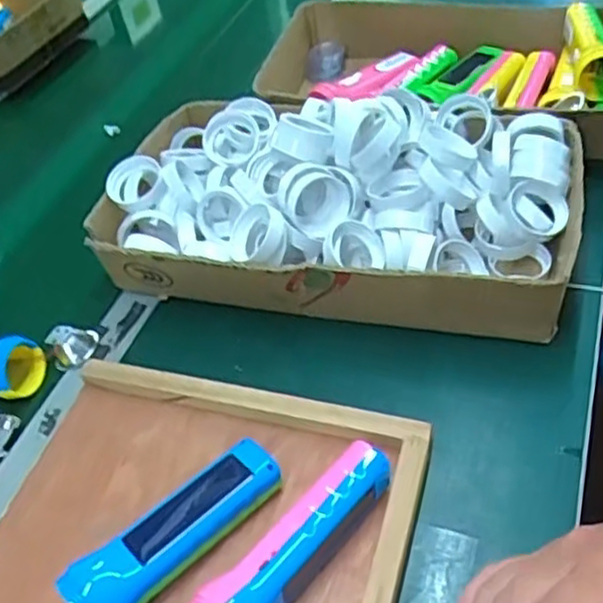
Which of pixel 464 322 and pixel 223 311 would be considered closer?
pixel 464 322

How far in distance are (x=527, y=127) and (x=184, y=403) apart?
0.38 metres

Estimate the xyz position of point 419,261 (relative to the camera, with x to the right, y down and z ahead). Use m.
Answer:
(0.103, -0.035, 0.612)

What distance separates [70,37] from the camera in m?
1.09

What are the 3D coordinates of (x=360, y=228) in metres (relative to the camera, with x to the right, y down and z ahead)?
(0.050, -0.062, 0.595)

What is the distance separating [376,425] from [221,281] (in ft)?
0.61

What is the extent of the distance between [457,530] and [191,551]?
17.9 centimetres

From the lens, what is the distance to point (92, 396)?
596 mm

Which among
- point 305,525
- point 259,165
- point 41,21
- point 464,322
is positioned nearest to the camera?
point 305,525

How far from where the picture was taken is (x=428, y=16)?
2.781 feet

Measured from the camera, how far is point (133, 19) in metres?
1.38

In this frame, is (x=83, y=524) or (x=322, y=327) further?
(x=322, y=327)

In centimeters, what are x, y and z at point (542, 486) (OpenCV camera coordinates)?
(17.0, 13.1, 48.7)

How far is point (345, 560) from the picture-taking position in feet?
1.53

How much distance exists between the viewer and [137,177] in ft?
2.20

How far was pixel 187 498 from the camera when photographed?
0.48 m

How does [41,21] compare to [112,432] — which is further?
[41,21]

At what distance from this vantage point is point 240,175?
0.62 metres

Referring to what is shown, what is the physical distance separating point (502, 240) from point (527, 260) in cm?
4.0

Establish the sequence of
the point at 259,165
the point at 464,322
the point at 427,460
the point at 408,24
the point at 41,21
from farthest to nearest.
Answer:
the point at 41,21 > the point at 408,24 > the point at 259,165 > the point at 464,322 > the point at 427,460

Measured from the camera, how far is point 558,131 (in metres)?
0.63

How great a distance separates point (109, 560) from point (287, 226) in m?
0.29

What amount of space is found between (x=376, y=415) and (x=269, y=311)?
6.38 inches
